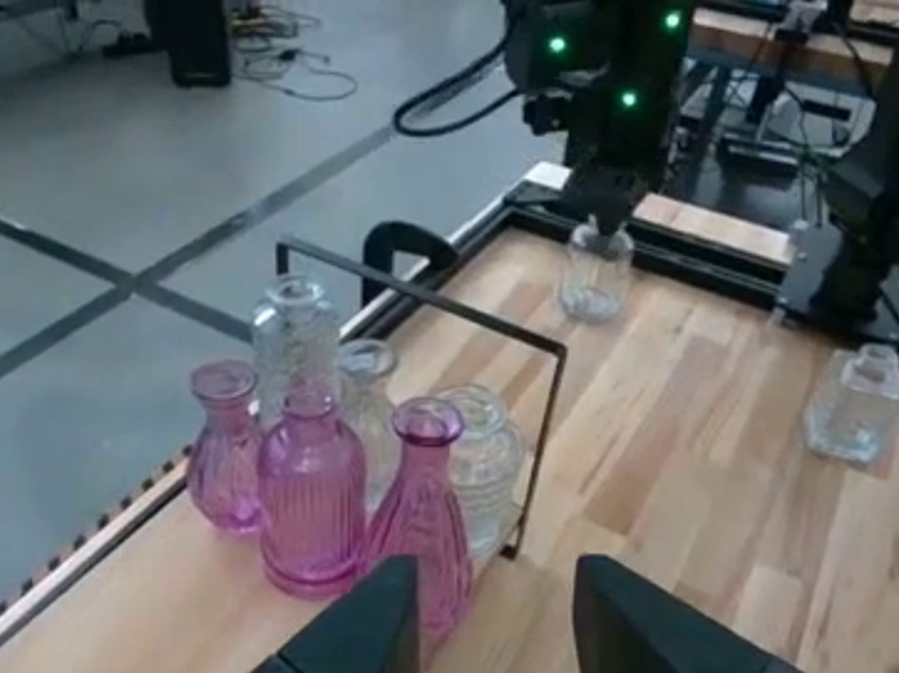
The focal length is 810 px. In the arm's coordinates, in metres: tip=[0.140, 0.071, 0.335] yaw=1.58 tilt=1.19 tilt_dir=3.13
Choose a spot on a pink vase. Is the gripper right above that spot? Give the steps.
Pink vase: pixel (311, 455)
Spot straight below the gripper: below the picture
Offset right in the picture ≈ -0.067 m
Offset up in the picture ≈ 0.247 m
Picture right, in the arm's axes = (cos(yaw), sin(yaw)) = (cos(1.58), sin(1.58)) = (-0.009, 1.000)
Picture up, in the arm's axes = (-sin(yaw), cos(yaw)) = (-1.000, -0.009)
Move = offset right × picture right + offset up × picture up = -0.067 × (-0.009, 1.000) + 0.247 × (-1.000, -0.009) = (-0.246, -0.069) m
Target = tip + move = (0.140, 0.071) + (-0.246, -0.069) = (-0.106, 0.002) m
Length of the move = √((-0.246)² + (-0.069)²) = 0.255 m
Lined up (within 0.02 m)? 0.255 ≥ 0.02, so no
